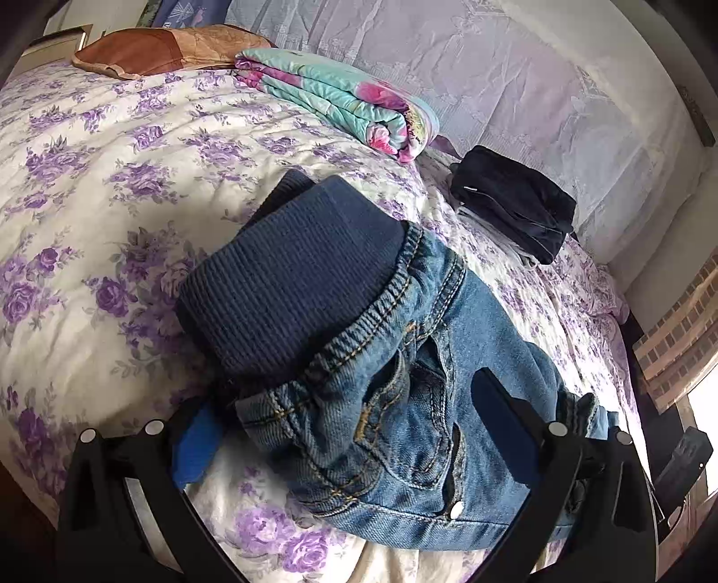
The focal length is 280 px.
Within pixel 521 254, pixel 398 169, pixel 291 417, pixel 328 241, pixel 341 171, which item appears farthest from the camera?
pixel 521 254

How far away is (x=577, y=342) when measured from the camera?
1.466ft

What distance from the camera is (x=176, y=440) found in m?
0.06

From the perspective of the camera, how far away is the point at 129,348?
0.256 feet

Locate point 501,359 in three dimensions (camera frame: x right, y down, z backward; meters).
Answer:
(0.094, 0.043, -0.159)

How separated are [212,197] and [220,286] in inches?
5.13

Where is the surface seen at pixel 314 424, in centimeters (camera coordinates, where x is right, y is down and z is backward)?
(-1.0, 3.2, -6.2)

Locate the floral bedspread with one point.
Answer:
[89, 188]

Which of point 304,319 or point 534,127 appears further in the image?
point 534,127

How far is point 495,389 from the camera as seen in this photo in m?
0.09

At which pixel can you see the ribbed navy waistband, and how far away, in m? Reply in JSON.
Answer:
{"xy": [291, 278], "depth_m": 0.073}

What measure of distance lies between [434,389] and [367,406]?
49mm

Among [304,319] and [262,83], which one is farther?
[262,83]

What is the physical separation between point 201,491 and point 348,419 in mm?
61

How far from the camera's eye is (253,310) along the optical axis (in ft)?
0.22

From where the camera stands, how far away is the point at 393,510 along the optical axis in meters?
0.07

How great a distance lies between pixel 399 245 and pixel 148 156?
19.8 centimetres

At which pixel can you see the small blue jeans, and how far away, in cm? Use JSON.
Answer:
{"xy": [386, 358], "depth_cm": 8.3}

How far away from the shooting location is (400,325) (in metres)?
0.09

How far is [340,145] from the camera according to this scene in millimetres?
363
